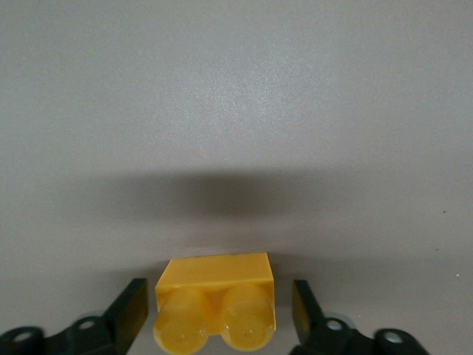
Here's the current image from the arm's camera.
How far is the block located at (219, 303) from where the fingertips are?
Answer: 0.014 m
